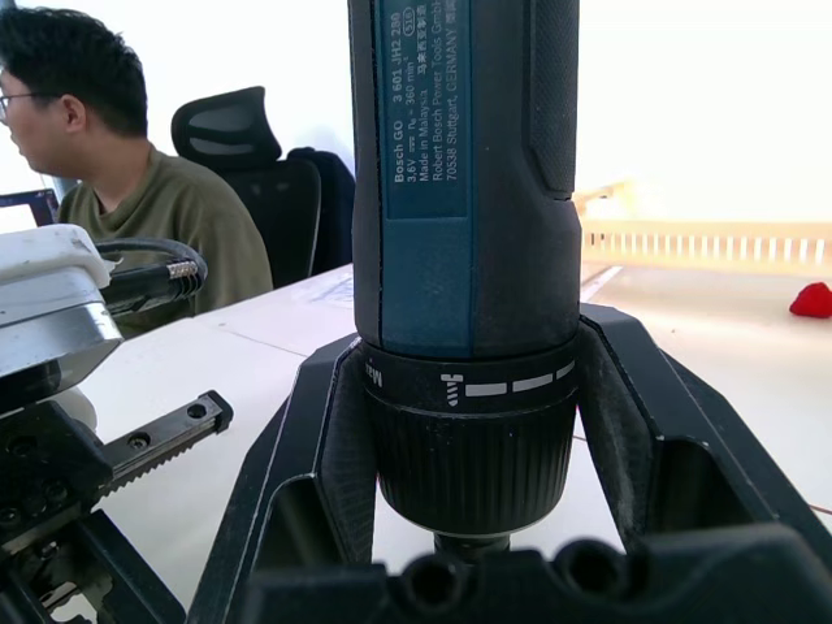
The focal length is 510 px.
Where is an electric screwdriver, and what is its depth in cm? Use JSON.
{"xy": [466, 228], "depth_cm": 6.9}
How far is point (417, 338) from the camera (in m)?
0.072
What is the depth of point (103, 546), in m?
0.111
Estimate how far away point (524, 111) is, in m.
0.068
